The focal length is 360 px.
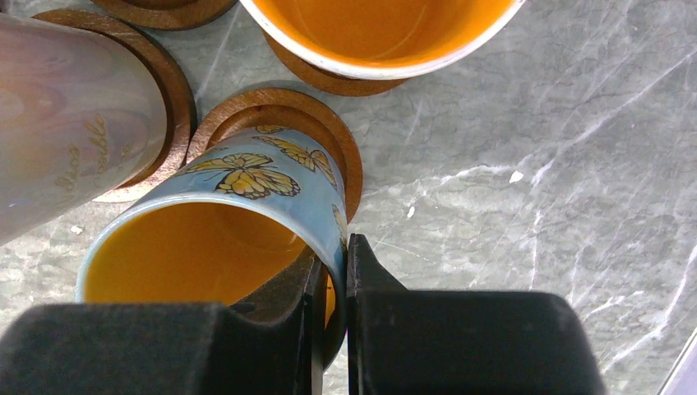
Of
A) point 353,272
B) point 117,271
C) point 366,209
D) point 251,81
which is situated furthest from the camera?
point 366,209

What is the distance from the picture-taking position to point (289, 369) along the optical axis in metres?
0.063

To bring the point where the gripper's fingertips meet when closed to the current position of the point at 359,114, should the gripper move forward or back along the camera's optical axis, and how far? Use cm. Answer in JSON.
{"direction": "forward", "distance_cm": 7.4}

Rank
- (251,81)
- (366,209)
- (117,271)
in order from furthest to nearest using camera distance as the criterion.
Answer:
(366,209)
(251,81)
(117,271)

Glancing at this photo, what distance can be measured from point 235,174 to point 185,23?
12.3 cm

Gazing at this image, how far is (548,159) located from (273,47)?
190mm

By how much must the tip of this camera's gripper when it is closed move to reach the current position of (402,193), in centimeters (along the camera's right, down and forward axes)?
(3.8, -2.0, 9.2)

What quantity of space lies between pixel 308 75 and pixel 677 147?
251 mm

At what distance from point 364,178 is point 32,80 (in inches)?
6.57

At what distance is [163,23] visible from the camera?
0.630 feet

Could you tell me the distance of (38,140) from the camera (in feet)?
0.377

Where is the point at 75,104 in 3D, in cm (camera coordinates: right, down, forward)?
(-10.5, -3.4, 13.3)

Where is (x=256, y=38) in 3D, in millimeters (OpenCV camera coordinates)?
(-57, -91, 206)

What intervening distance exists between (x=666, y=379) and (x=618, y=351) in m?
0.060

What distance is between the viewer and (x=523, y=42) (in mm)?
214

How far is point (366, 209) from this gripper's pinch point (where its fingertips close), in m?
0.096

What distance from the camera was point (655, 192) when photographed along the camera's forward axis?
0.250 meters

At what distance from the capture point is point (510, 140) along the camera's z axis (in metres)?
0.233

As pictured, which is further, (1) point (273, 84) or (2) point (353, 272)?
(1) point (273, 84)

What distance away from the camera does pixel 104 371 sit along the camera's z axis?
0.030 meters

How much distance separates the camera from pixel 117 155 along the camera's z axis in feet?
0.532

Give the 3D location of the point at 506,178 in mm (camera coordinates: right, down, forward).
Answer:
(103, -11, 241)

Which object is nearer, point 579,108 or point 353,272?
point 353,272

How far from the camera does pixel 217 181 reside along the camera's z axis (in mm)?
113

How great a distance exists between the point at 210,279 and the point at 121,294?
4.8 cm

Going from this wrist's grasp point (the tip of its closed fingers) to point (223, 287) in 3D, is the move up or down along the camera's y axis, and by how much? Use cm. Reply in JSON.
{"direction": "down", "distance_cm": 2.6}

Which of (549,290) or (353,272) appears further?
(549,290)
